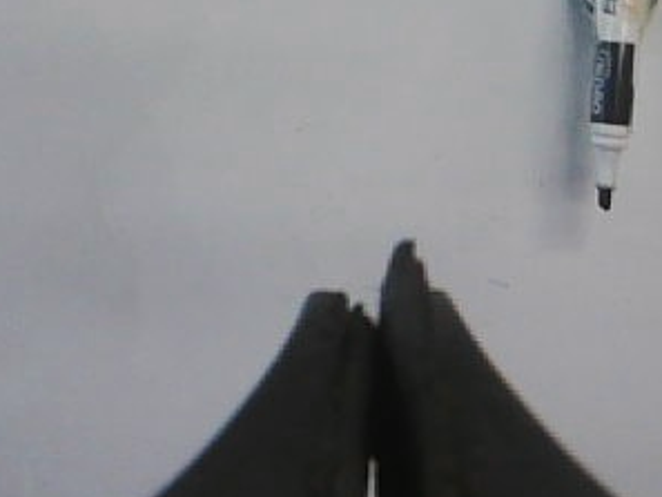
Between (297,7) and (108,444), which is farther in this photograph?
(108,444)

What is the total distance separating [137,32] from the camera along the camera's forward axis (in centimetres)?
40.4

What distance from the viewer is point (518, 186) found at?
15.97 inches

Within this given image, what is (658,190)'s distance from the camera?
40.3cm

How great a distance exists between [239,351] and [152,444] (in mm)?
50

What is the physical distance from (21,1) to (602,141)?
218mm

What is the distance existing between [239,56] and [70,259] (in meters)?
0.10

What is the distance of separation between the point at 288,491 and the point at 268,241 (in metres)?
0.34

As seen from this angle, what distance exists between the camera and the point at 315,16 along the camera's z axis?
0.40 m

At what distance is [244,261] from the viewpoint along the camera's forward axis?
418mm

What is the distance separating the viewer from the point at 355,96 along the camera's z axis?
0.40 meters

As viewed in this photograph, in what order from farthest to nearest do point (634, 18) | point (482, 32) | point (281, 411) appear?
1. point (482, 32)
2. point (634, 18)
3. point (281, 411)

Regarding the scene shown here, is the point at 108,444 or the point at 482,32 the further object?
the point at 108,444

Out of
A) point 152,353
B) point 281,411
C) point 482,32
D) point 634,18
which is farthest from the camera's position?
point 152,353

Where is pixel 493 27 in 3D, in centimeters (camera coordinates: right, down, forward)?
(6.0, -8.0, 39.4)

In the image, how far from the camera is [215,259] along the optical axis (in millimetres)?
419

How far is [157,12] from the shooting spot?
40.2 centimetres

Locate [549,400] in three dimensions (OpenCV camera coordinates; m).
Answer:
(0.083, 0.057, 0.423)

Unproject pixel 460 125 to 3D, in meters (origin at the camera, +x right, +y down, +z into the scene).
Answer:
(0.048, -0.045, 0.402)

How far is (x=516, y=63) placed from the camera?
15.59 inches

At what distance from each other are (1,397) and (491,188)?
203 millimetres

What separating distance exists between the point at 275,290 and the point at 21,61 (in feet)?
0.42

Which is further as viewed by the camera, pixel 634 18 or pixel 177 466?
pixel 177 466
